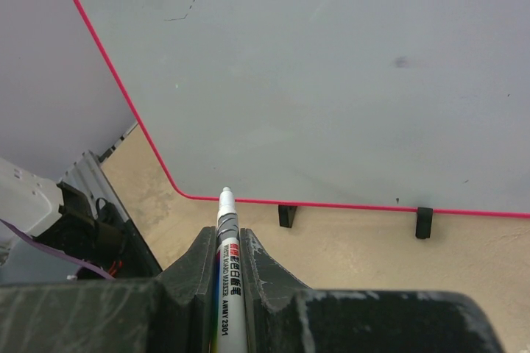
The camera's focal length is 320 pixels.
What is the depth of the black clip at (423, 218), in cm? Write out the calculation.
Physical size ≈ 3.2 cm
Edges: (421, 238), (425, 207)
Apparent size = √((425 − 421)² + (238 − 207)²) = 31 px
Depth = focal length × physical size ÷ apparent size = 320 × 3.2 ÷ 31 = 33.0 cm
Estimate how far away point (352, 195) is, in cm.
34.0
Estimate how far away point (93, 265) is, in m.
0.491
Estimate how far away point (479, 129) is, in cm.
24.5
